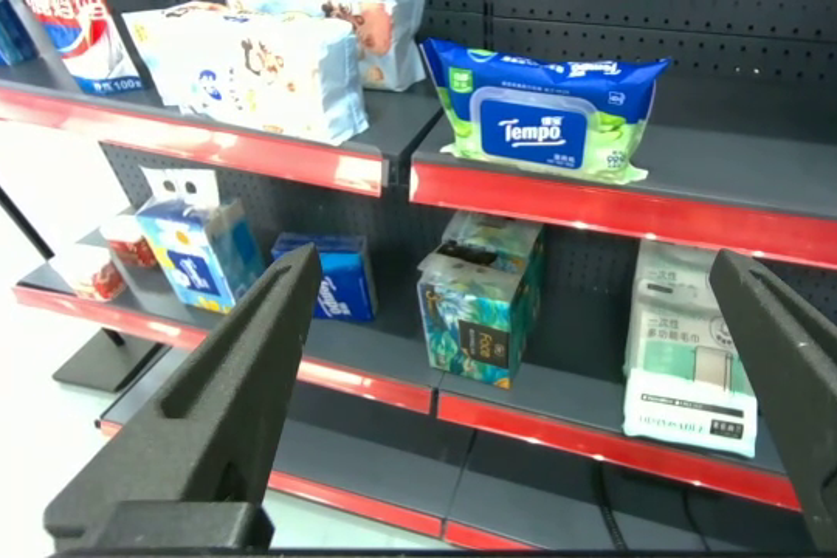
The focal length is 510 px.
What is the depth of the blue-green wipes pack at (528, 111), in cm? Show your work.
Actual size ≈ 18.3 cm
Endpoints: (442, 104), (647, 122)
Apparent size = sqrt((647 - 442)^2 + (122 - 104)^2) = 206 px
Depth = focal length * actual size / apparent size = 510 * 18.3 / 206 = 45.3 cm
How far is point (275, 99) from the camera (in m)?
0.50
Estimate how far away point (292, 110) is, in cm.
50.2
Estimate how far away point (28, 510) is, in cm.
106.7
